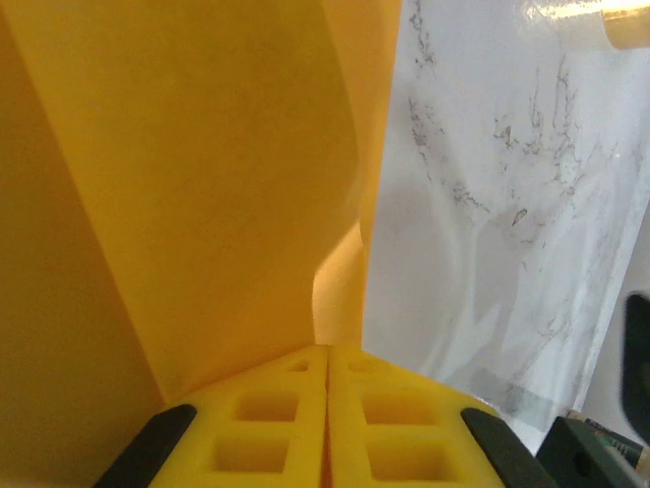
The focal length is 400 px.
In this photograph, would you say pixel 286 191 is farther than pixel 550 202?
No

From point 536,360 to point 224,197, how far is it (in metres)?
0.263

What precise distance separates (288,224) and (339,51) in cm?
3.2

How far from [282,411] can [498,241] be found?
11.7 cm

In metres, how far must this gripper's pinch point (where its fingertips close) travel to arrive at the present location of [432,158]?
0.060

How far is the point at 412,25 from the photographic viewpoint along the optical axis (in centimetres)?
8.7

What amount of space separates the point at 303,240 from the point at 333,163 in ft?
0.051

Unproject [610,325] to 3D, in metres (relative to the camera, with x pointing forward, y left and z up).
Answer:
(0.531, -0.388, -0.113)

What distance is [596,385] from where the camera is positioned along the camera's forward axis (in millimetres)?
548

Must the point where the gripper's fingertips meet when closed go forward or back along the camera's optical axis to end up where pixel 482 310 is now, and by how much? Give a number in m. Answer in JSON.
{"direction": "forward", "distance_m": 0.068}

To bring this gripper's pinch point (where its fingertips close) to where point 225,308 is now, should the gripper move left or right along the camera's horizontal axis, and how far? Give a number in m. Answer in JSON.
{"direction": "left", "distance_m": 0.017}

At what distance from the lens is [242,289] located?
0.225 feet

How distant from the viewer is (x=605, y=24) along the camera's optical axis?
0.179m

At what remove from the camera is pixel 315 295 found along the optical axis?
3.26 inches

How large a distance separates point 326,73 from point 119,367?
5.7 centimetres

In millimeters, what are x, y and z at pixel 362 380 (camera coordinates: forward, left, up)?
(72, -7, -25)

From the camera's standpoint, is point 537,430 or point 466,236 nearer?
point 466,236

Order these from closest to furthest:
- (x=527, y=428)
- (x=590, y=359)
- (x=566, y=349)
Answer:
(x=527, y=428) < (x=566, y=349) < (x=590, y=359)

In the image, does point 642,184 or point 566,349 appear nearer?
point 566,349

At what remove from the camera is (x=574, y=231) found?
0.239 metres

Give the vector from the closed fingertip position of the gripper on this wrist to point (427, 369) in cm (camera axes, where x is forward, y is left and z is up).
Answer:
(4.4, -3.5, -1.5)

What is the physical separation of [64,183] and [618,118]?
0.300 meters

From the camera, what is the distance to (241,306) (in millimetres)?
69

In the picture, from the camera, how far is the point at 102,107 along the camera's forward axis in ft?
0.152

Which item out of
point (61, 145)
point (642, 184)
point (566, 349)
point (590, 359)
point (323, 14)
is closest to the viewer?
point (61, 145)

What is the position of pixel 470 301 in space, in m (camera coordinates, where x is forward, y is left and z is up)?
(0.151, -0.056, -0.023)

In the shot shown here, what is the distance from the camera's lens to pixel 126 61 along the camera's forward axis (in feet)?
0.155
